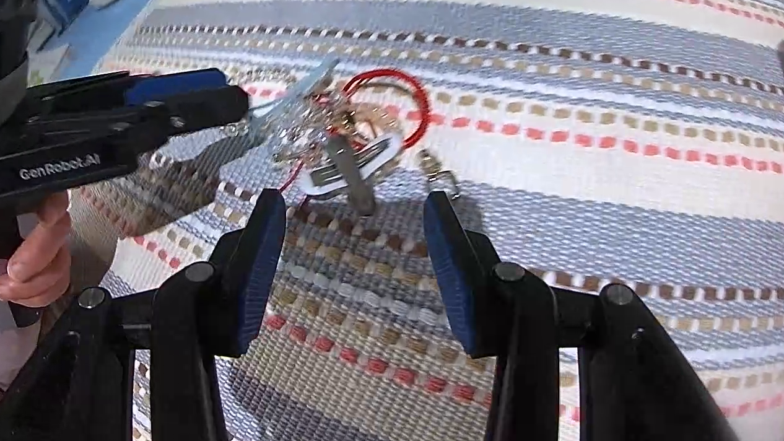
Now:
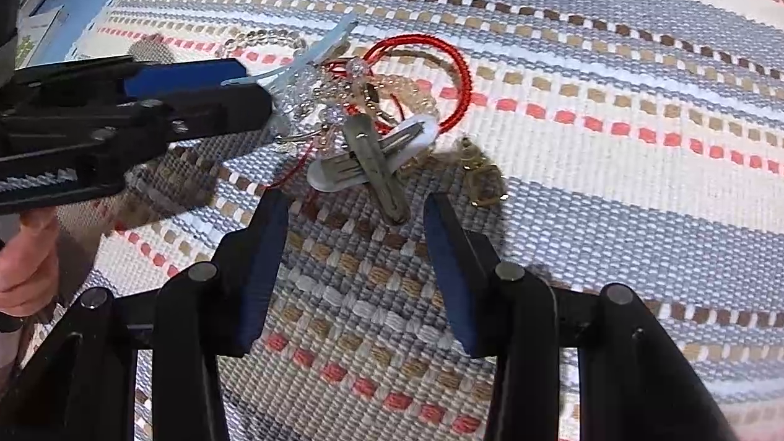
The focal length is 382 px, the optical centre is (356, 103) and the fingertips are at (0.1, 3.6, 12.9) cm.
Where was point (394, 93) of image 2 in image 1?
[368, 117]
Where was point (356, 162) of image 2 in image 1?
[337, 172]
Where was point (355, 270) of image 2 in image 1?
[339, 259]
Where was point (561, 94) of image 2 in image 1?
[508, 111]
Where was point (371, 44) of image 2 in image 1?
[350, 78]
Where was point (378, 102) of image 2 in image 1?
[355, 125]
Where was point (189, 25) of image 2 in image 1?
[194, 64]
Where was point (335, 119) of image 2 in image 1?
[320, 139]
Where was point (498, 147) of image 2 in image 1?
[453, 156]
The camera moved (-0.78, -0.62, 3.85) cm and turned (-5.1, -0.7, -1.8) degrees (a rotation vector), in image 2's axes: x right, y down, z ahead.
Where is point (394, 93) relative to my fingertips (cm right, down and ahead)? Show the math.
Match in image 1: (368, 117)
Lens distortion: small
With the camera's turn undone = (368, 117) rotated by (5.1, 0.7, 1.8) degrees = (373, 83)
Shift in x = 373 − 394 = -21 px
Pixels from centre = 373 − 356 = 17 px
Depth = (focal length × move right − pixels from centre × move ahead) ÷ shift = (382 × (-0.78) − 17 × 3.85) ÷ (-21) = (-297.96 − 65.45) ÷ (-21) = -363.41 ÷ (-21) = 17.3 cm
Right of the camera = (x − centre x) × depth ÷ focal length = (394 − 356) × 17.3 ÷ 382 = 1.7 cm
Down from the camera = (y − centre y) × depth ÷ focal length = (93 − 103) × 17.3 ÷ 382 = -0.5 cm
Offset = (right, down, depth) − fingertips = (1.7, -0.5, 17.3) − (0.1, 3.6, 12.9) = (1.6, -4.1, 4.4) cm
If I closed now, would that point be between the fingertips? no
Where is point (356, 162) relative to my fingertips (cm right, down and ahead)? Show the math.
Match in image 1: (337, 172)
Lens distortion: small
With the camera's turn undone = (337, 172) rotated by (5.1, 0.7, 1.8) degrees = (340, 137)
Shift in y = 137 − 162 = -25 px
Pixels from centre = 137 − 103 = 34 px
Depth = (focal length × move down − pixels from centre × move ahead) ÷ shift = (382 × (-0.62) − 34 × 3.85) ÷ (-25) = (-236.84 − 130.9) ÷ (-25) = -367.74 ÷ (-25) = 14.7 cm
Right of the camera = (x − centre x) × depth ÷ focal length = (356 − 356) × 14.7 ÷ 382 = 0.0 cm
Down from the camera = (y − centre y) × depth ÷ focal length = (162 − 103) × 14.7 ÷ 382 = 2.3 cm
Offset = (right, down, depth) − fingertips = (0.0, 2.3, 14.7) − (0.1, 3.6, 12.9) = (-0.1, -1.3, 1.8) cm
If I closed now, would that point be between the fingertips? no
